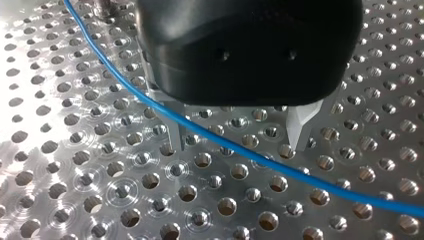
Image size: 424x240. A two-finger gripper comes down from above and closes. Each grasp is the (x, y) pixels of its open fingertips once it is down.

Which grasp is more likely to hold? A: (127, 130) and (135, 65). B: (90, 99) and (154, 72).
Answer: B

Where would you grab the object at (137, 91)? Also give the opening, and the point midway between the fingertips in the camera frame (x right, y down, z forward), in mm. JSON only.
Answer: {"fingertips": [[103, 95], [144, 77]], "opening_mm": 27, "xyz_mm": [-55, -26, 184]}

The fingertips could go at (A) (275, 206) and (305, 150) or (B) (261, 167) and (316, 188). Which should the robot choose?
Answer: A

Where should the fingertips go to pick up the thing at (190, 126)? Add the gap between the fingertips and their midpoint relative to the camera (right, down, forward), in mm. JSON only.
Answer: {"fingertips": [[284, 203], [292, 154]], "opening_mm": 28, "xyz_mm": [36, 24, 150]}

